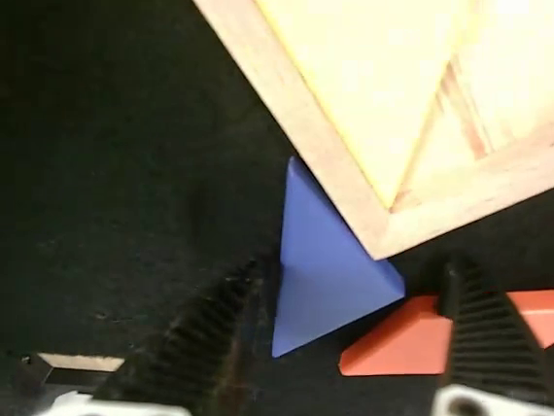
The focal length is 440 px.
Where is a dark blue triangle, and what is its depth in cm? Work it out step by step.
Position in the image: (327, 265)
Opposite edges: (280, 256), (394, 266)
Apparent size = √((394 - 280)² + (266 - 256)²) = 114 px
True size ≈ 3.1 cm
Distance = focal length × true size / apparent size = 440 × 3.1 / 114 = 12.0 cm
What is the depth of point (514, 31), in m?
0.09
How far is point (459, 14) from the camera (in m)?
0.09
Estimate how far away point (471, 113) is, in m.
0.10
